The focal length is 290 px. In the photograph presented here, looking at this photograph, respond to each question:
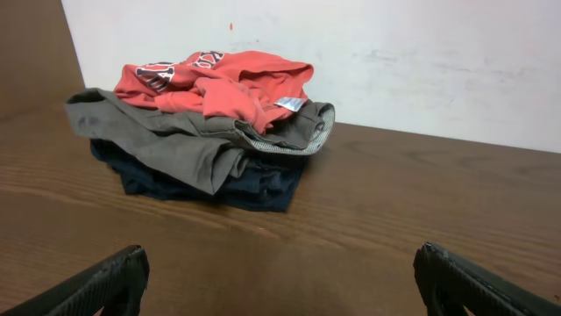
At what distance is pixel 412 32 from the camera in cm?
51.2

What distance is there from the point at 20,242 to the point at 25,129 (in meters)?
0.283

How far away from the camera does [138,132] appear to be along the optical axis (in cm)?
29.2

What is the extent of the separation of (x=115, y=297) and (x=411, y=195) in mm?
408

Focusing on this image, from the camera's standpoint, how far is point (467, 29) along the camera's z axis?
0.498 metres

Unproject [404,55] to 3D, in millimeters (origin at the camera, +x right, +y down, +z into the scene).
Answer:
(229, -193, 534)

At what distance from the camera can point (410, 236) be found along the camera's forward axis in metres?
0.342

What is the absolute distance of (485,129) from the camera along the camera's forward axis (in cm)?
58.6

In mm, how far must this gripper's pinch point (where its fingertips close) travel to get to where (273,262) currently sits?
210

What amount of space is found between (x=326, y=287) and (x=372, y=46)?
441 mm

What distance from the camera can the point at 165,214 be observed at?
335 mm

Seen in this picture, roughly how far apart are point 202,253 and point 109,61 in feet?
1.753

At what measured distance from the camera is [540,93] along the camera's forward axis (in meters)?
0.536

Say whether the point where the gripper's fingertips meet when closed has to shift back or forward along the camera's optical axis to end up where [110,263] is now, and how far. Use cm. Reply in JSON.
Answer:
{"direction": "back", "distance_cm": 1.9}

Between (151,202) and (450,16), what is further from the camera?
(450,16)

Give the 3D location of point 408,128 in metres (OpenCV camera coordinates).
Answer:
(0.267, -0.063, 0.607)

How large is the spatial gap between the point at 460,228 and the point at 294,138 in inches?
9.57

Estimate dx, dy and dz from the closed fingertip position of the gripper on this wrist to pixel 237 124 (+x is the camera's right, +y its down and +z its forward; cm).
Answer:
(-4.3, -6.6, 17.5)

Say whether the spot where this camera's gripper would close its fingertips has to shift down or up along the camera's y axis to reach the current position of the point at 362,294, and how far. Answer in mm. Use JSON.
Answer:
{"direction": "down", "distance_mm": 97}

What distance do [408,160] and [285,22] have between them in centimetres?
33.8

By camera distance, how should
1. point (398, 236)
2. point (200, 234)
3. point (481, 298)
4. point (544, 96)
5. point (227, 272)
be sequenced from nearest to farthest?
point (481, 298) → point (227, 272) → point (200, 234) → point (398, 236) → point (544, 96)

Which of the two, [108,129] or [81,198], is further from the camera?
[81,198]

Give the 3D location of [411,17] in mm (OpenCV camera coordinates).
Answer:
(228, -250, 500)

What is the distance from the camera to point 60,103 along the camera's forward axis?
1.870ft

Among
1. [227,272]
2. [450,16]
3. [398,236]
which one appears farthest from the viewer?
[450,16]

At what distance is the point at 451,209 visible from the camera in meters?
0.394

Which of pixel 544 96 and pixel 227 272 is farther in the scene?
pixel 544 96
